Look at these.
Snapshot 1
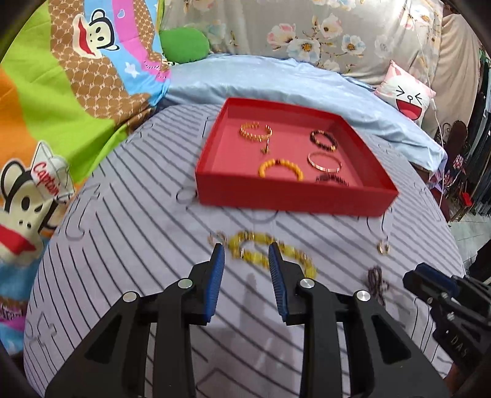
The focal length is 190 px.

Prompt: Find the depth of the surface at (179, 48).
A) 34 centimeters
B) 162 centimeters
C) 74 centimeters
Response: C

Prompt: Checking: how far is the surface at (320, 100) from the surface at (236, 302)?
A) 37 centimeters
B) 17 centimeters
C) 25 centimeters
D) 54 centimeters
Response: D

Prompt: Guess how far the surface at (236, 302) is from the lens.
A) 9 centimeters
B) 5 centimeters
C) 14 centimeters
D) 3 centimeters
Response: C

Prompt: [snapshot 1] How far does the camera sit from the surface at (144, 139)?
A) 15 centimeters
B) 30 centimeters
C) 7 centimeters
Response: B

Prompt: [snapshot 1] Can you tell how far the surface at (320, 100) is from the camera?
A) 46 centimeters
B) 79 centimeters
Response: A

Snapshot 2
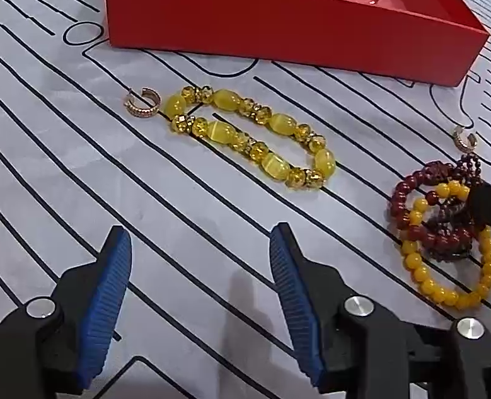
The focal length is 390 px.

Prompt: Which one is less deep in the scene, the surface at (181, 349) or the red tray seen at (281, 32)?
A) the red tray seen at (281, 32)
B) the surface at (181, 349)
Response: B

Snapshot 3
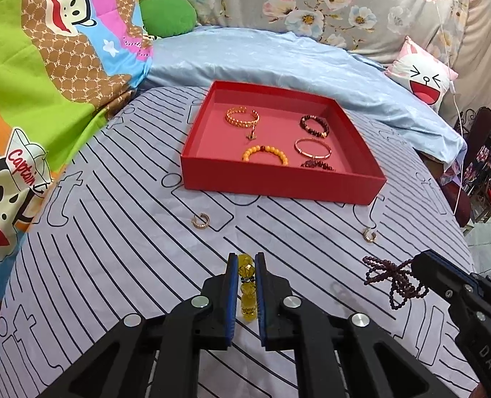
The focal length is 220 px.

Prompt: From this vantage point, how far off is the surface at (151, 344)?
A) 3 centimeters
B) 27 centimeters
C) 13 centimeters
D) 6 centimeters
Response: D

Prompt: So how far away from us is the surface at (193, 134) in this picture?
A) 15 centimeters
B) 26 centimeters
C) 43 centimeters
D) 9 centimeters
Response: B

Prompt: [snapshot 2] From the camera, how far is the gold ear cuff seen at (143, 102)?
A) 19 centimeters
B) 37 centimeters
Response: A

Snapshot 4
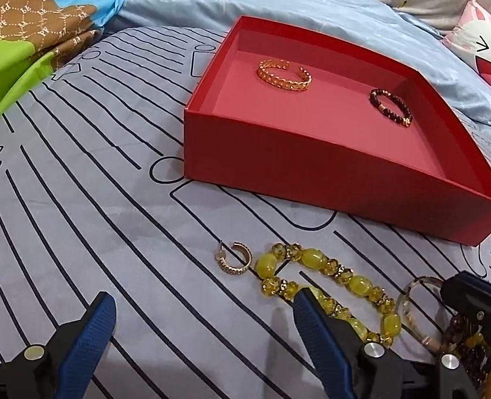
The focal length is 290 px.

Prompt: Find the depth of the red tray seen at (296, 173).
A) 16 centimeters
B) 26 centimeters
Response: A

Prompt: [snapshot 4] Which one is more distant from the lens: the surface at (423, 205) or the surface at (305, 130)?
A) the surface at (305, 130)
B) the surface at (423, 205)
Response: A

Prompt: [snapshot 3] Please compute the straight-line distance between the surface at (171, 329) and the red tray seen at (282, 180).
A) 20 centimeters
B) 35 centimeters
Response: A

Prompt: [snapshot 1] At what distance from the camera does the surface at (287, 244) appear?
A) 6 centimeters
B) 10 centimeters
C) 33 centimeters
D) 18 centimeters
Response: D

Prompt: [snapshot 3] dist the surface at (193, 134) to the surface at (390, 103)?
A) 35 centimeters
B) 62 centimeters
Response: B

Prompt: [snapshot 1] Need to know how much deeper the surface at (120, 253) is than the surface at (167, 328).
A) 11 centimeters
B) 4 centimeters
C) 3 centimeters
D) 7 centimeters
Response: A

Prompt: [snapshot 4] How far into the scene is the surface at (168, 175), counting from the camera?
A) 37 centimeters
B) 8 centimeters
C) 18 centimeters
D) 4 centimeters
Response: C

